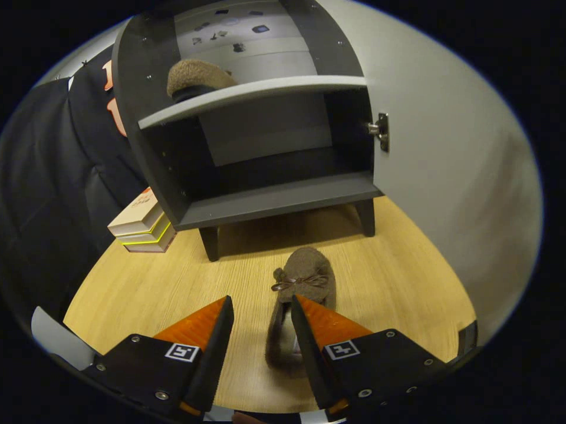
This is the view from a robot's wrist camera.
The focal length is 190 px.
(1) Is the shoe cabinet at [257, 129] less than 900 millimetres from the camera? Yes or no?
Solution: Yes.
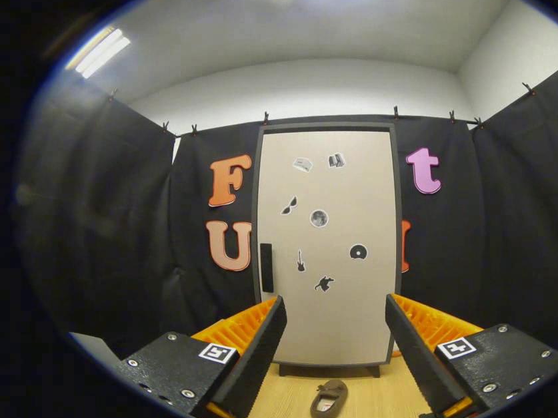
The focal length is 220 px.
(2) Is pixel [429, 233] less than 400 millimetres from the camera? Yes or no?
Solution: No.
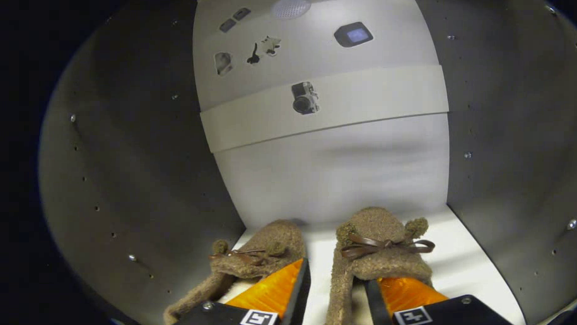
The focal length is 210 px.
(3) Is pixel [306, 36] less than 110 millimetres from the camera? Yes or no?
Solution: No.
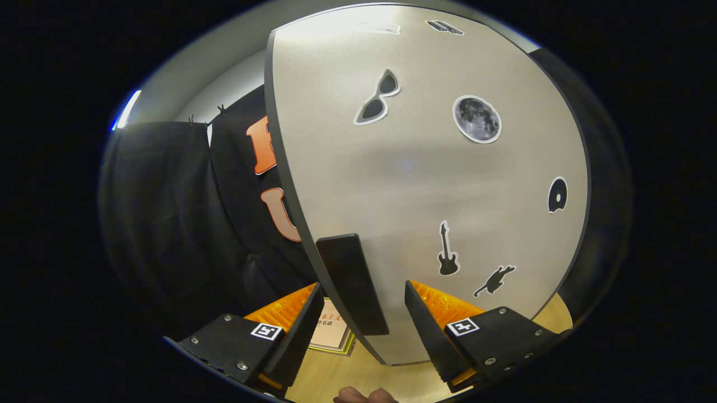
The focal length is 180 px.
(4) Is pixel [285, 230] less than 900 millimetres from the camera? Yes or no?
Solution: Yes.
